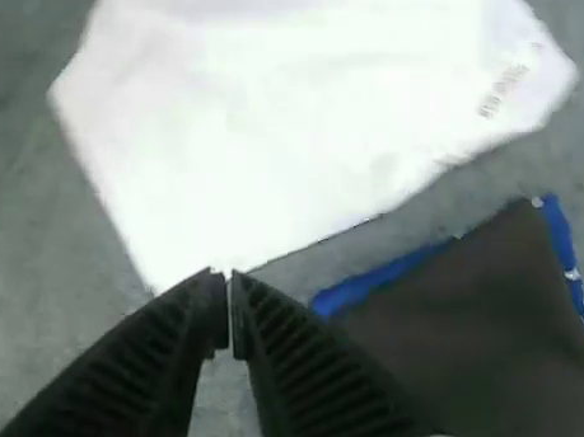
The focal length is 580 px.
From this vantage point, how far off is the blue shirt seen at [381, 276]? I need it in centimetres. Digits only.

26.5

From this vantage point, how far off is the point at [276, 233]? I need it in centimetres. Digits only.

26.8

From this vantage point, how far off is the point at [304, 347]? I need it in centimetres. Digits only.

10.7

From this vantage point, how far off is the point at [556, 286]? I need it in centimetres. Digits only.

26.8

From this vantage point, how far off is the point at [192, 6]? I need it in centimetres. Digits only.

22.9

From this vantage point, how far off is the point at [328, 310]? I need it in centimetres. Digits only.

25.8

